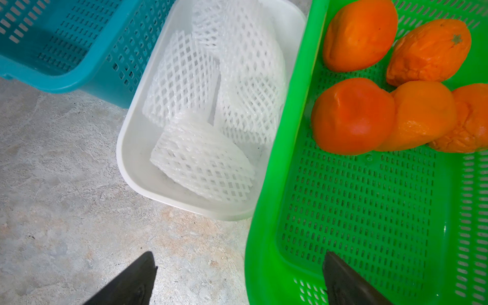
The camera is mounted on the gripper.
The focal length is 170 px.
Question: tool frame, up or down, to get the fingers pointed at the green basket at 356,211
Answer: Move down.

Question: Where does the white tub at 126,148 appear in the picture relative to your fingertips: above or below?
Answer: The white tub at 126,148 appears above the fingertips in the picture.

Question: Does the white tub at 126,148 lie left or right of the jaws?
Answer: That's left.

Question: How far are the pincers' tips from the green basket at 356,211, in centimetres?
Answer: Approximately 19.2 cm.

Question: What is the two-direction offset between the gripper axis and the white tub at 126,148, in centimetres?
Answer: Move the gripper 11.1 cm left and 2.3 cm up.

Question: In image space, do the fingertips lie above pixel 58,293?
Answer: Yes.

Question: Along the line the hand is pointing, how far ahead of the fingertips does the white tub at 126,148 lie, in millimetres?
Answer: The white tub at 126,148 is 95 mm ahead.

